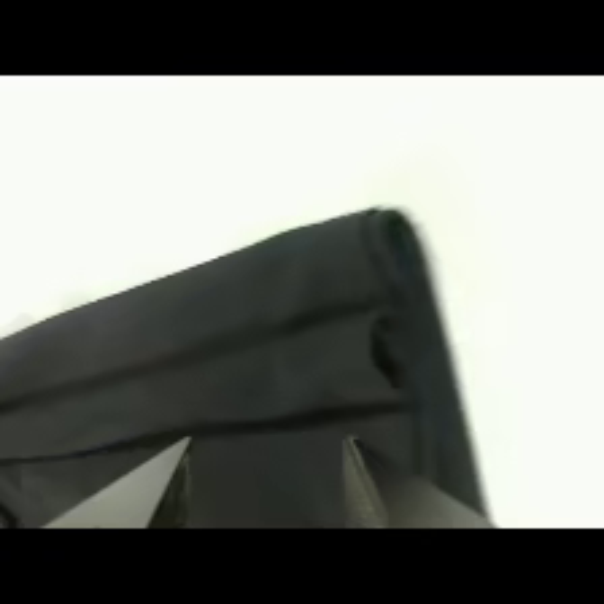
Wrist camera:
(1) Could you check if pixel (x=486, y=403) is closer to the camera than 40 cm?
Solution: yes
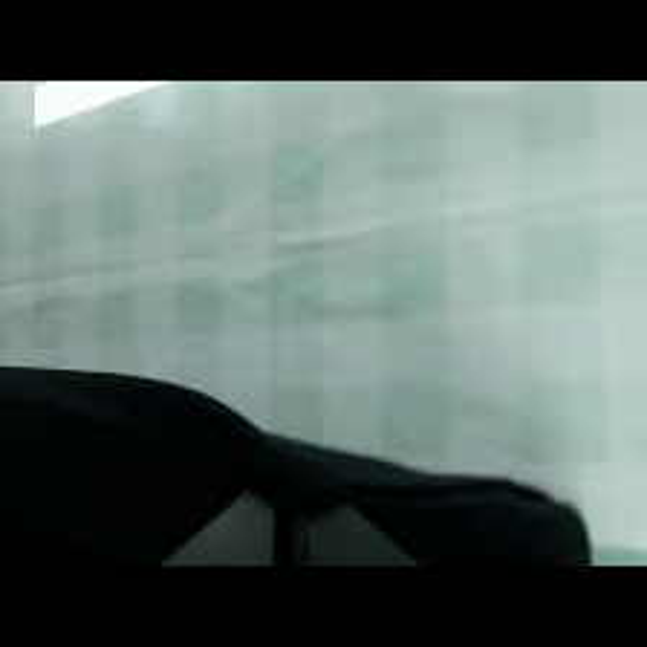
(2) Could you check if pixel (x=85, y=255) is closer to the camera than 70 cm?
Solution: yes
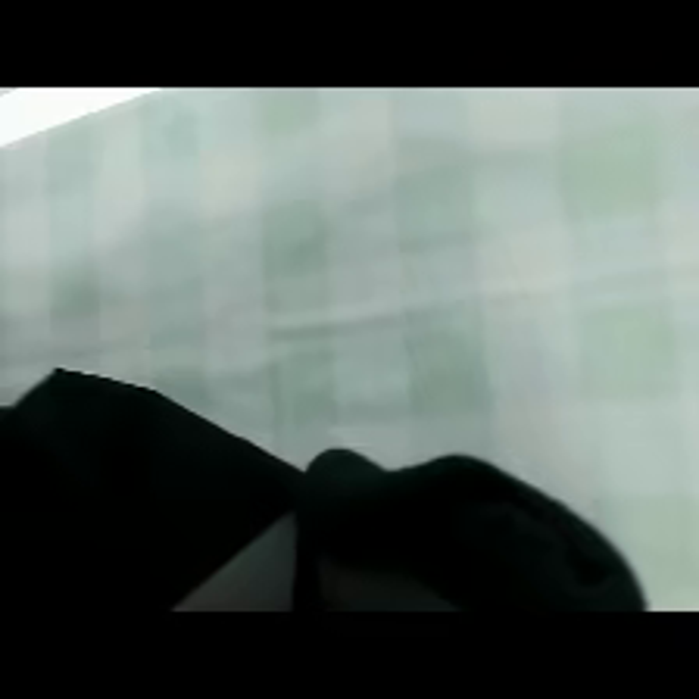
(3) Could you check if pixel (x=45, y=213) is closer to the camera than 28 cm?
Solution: no
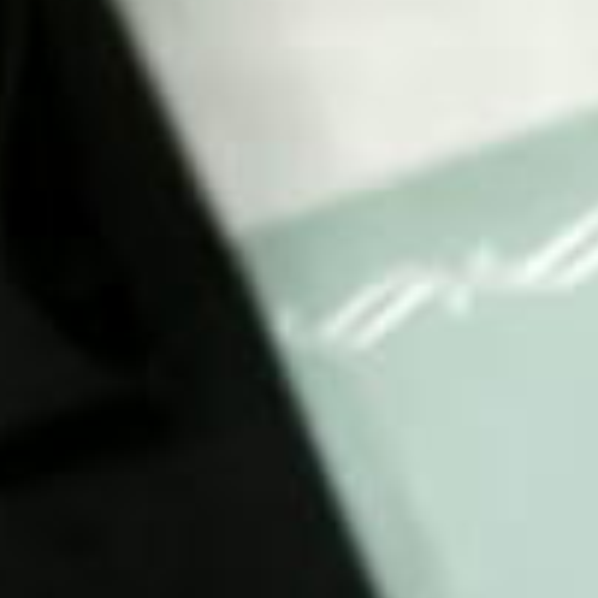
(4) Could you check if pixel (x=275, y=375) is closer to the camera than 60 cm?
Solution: yes
